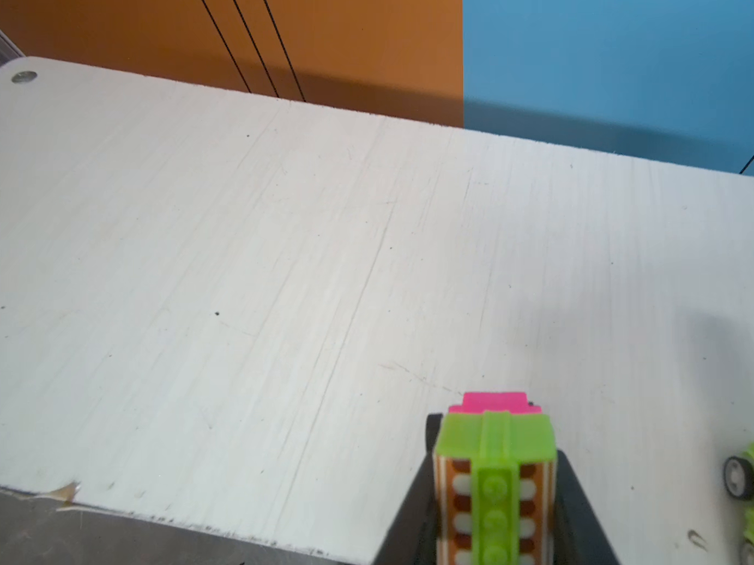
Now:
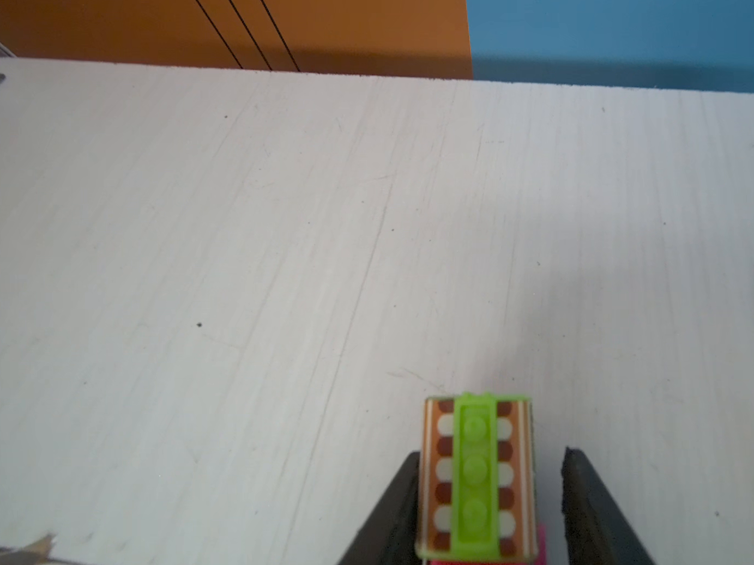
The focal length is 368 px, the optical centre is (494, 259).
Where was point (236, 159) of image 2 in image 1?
[256, 174]
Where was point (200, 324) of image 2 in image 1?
[218, 313]
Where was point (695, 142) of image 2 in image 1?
[641, 200]
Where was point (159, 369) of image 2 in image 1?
[179, 349]
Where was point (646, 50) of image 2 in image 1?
[616, 113]
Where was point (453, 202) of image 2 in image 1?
[443, 230]
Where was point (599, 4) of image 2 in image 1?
[578, 71]
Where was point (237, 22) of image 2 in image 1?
[248, 41]
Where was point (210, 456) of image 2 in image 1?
[223, 424]
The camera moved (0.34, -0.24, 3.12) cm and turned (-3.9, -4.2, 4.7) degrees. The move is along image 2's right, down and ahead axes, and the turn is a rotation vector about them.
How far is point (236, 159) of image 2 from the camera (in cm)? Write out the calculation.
In image 1: (256, 174)
Lens distortion: small
Corrected for the turn = (256, 174) rotated by (3.9, 4.2, -4.7) degrees = (282, 170)
Parallax in x = 282 - 236 = 46 px
Pixels from centre = 282 - 494 = -212 px
Depth = (focal length · move right - pixels from centre · move ahead) / parallax = (368 · 0.34 - (-212) · 3.12) / 46 = (125.12 - (-661.44)) / 46 = 786.56 / 46 = 17.1 cm
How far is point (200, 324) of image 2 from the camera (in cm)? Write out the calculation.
In image 1: (218, 313)
Lens distortion: small
Corrected for the turn = (218, 313) rotated by (3.9, 4.2, -4.7) degrees = (264, 306)
Parallax in x = 264 - 200 = 64 px
Pixels from centre = 264 - 494 = -230 px
Depth = (focal length · move right - pixels from centre · move ahead) / parallax = (368 · 0.34 - (-230) · 3.12) / 64 = (125.12 - (-717.6)) / 64 = 842.72 / 64 = 13.2 cm
